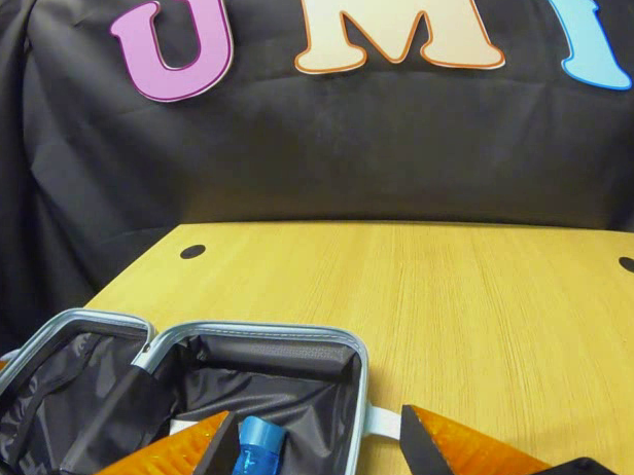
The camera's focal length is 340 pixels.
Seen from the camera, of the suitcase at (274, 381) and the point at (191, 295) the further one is the point at (191, 295).
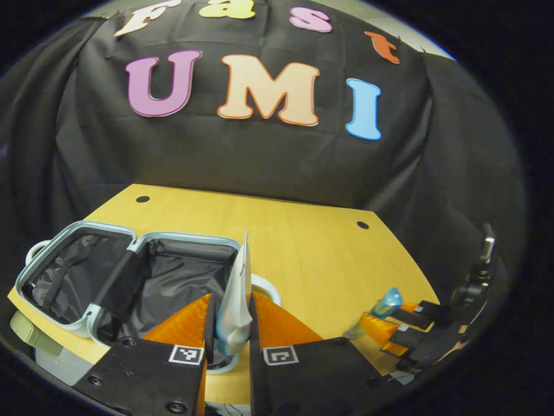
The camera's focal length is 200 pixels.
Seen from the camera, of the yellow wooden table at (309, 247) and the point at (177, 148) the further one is the point at (177, 148).
